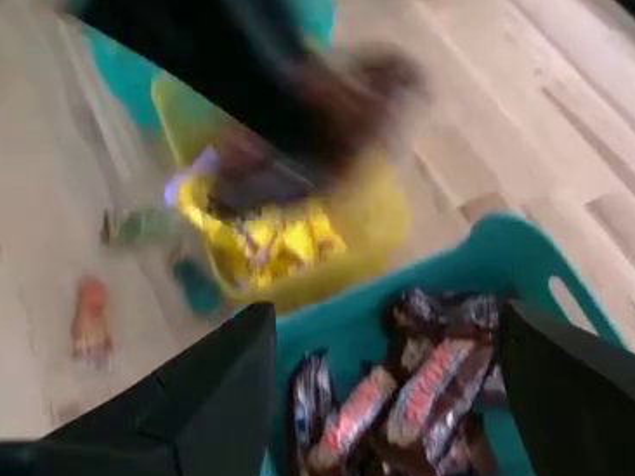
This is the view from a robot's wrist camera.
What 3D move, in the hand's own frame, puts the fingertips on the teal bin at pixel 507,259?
9.5 cm right; 9.0 cm down; 23.5 cm forward
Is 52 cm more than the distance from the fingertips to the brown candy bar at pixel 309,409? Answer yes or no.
Yes
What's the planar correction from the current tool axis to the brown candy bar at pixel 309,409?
3.0 cm left; 16.1 cm down
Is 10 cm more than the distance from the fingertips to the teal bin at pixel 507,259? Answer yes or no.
No
